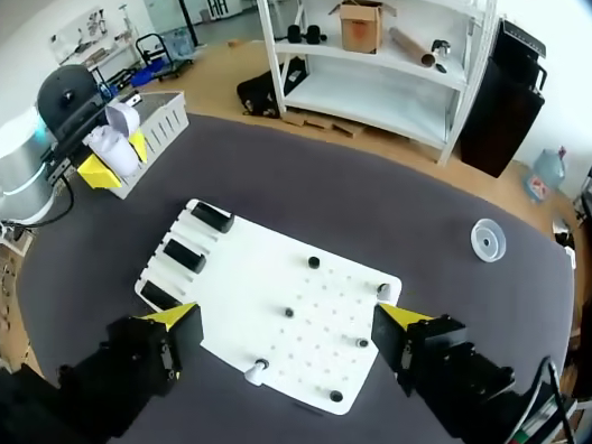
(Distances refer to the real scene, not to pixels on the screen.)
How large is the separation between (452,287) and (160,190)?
446mm

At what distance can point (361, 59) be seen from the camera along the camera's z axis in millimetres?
958

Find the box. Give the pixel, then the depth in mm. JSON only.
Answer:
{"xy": [157, 119], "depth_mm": 354}

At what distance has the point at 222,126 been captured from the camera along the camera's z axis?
0.414 metres

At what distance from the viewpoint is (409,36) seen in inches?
35.82

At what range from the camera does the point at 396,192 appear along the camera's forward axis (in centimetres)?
30.1

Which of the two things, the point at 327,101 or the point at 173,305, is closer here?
the point at 173,305

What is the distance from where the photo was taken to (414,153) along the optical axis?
1.326m

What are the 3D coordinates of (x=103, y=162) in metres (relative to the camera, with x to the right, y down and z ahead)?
(-0.143, -0.045, 0.130)

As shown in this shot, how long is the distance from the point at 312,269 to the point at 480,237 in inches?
9.31

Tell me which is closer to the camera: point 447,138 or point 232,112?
point 447,138

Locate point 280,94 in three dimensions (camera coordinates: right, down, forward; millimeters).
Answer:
(-99, -847, 1416)

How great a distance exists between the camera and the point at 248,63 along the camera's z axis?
2.227 m

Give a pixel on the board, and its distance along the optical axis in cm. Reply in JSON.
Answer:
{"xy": [242, 289], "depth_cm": 24.9}

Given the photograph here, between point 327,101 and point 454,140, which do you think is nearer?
point 454,140

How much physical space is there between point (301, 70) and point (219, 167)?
1.667 metres

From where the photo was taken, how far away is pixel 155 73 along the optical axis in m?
2.367

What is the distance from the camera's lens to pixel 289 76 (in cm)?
151.9

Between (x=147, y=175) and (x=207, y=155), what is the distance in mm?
128

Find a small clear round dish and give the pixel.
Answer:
[489,239]
